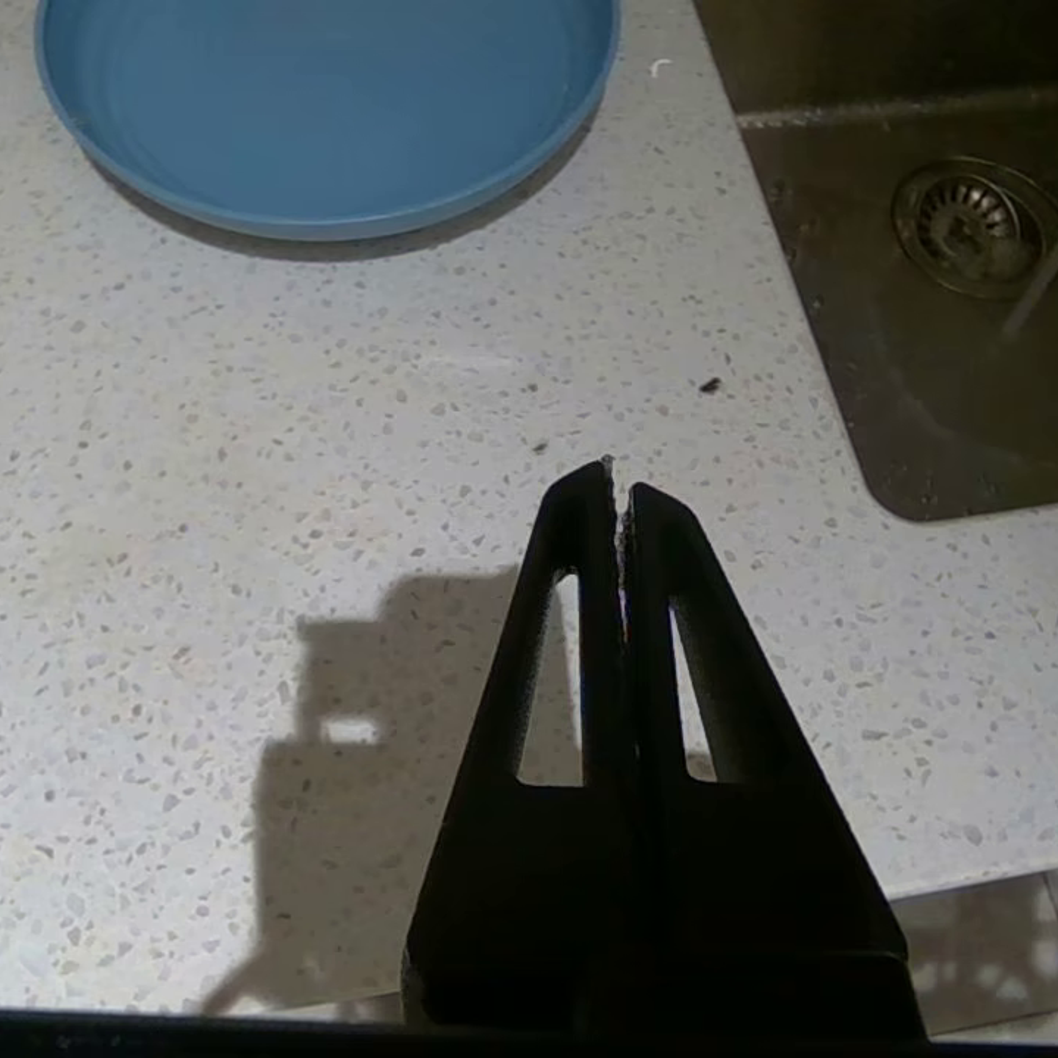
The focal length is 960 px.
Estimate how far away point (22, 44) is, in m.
0.340
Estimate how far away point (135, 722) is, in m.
0.247
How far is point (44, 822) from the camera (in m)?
0.236
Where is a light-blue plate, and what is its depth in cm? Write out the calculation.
Pixel: (324, 103)
Opposite edges: (60, 121), (588, 121)
Apparent size = 588 - 60 = 528 px
Actual size ~ 16.6 cm
Distance from the camera = focal length * actual size / apparent size = 960 * 16.6 / 528 = 30.2 cm
